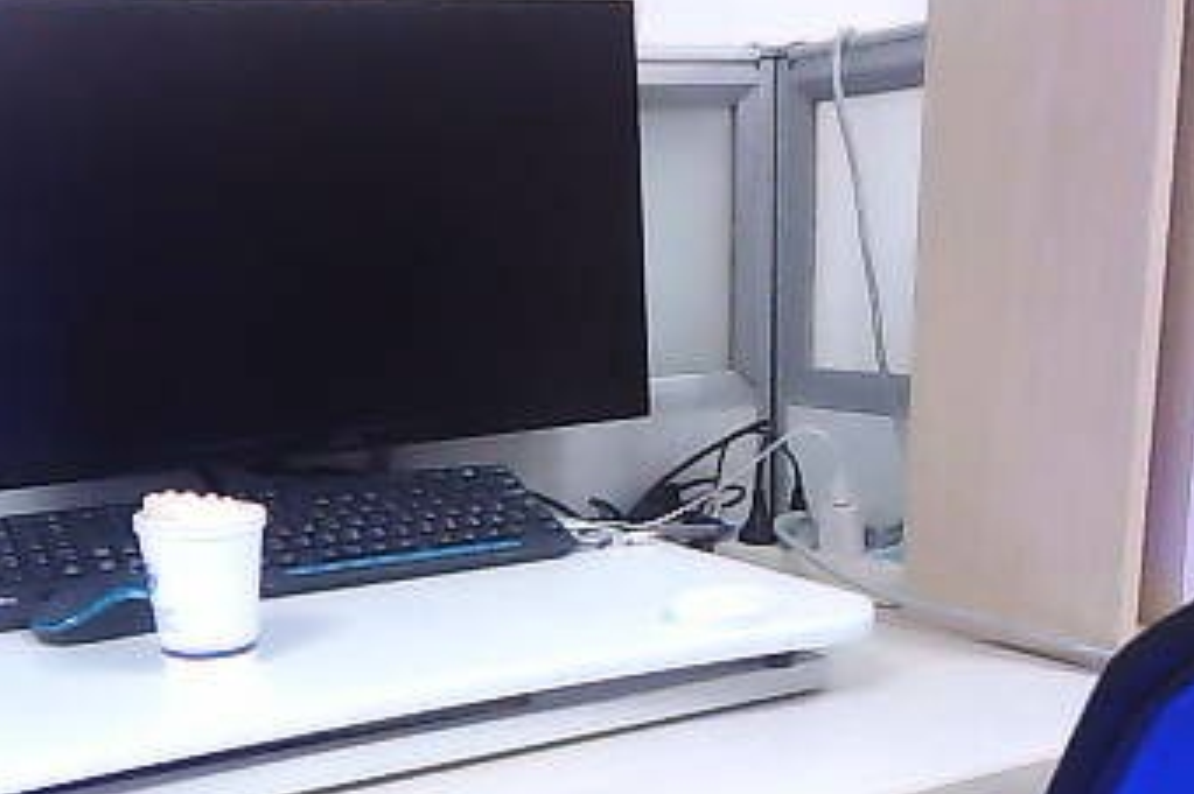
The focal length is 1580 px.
**Between the monitor @ (274, 225) and the white cup @ (204, 571), which one is actually smaller?**
the white cup

**Must the monitor @ (274, 225) go left or right to be in the horizontal centre of the picture?**
right

**Which vertical direction in the image is the monitor @ (274, 225) from the white cup @ (204, 571)? Answer up or down.**
up

